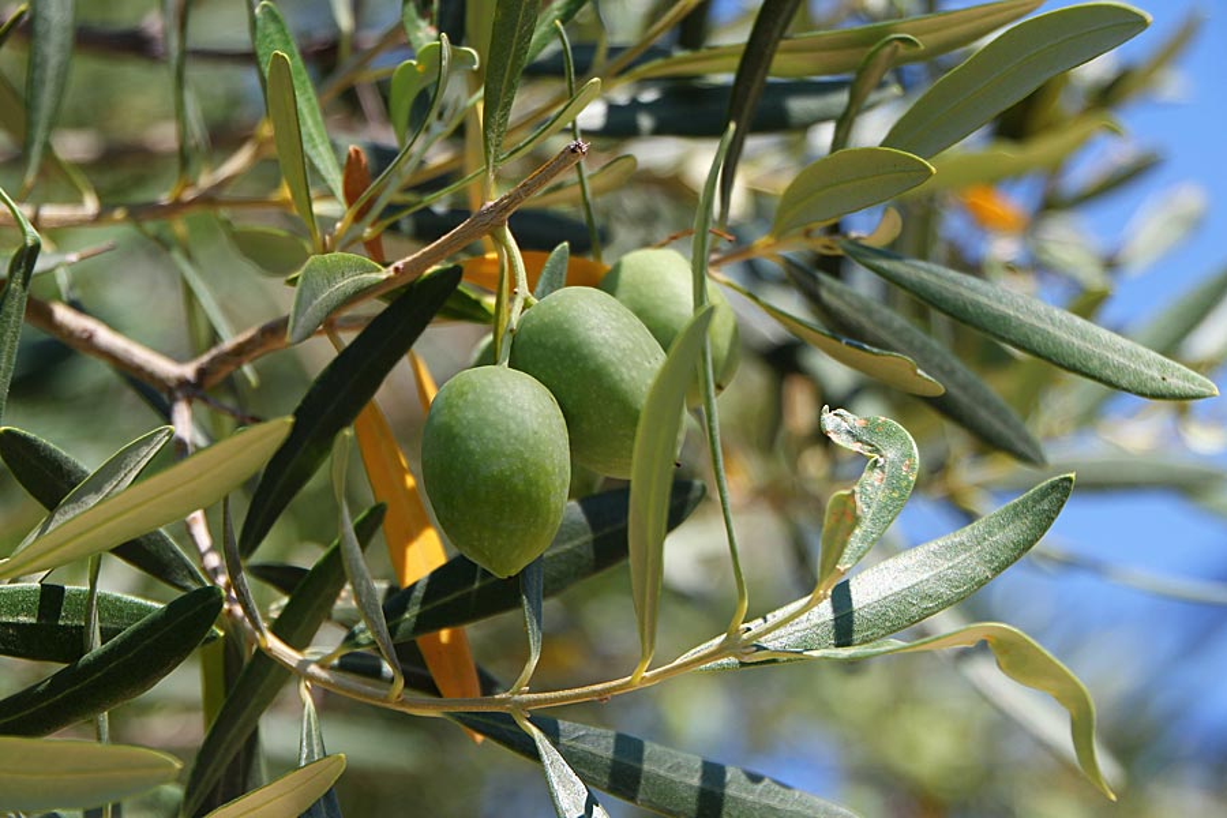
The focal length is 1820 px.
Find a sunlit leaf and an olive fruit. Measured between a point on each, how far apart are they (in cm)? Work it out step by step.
Sunlit leaf: at (912, 581), depth: about 22.7 cm
Olive fruit: at (495, 465), depth: about 20.7 cm
Difference in the image plane: about 5.3 cm
Depth difference = 22.7 - 20.7 = 2.0 cm
Straight-line distance = sqrt(difference in the image plane^2 + depth difference^2) = sqrt(5.3^2 + 2.0^2) = 5.7 cm
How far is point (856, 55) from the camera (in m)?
0.271
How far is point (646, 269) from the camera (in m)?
0.246
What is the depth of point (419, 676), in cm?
24.7
